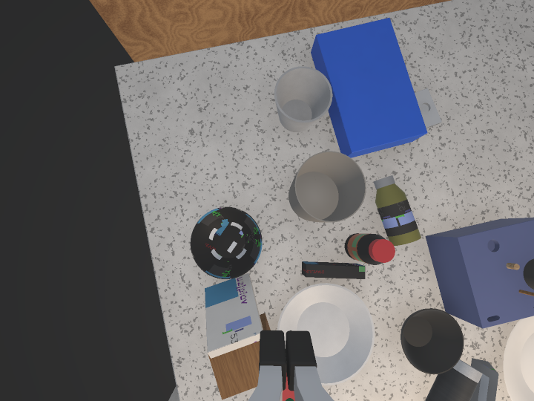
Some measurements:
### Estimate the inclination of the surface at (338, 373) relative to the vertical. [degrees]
approximately 58 deg

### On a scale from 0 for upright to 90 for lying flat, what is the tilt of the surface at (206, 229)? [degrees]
approximately 36 deg

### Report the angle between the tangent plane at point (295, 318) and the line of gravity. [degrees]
approximately 62 deg

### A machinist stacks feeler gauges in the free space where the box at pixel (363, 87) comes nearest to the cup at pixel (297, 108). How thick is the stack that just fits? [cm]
approximately 2 centimeters

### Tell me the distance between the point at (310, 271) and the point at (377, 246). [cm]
approximately 11 centimeters

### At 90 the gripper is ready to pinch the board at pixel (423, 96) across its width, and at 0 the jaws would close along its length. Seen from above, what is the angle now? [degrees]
approximately 69 deg

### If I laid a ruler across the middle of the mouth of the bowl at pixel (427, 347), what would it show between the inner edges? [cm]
approximately 9 centimeters

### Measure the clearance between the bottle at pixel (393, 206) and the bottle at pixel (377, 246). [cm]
approximately 2 centimeters

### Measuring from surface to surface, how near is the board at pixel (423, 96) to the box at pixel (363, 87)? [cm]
approximately 2 centimeters

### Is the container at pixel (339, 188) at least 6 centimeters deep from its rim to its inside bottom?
yes

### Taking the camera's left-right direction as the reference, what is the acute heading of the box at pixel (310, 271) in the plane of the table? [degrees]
approximately 2 deg

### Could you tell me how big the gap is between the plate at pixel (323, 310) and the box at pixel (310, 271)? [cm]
approximately 1 centimeter

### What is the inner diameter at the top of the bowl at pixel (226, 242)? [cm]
approximately 10 centimeters

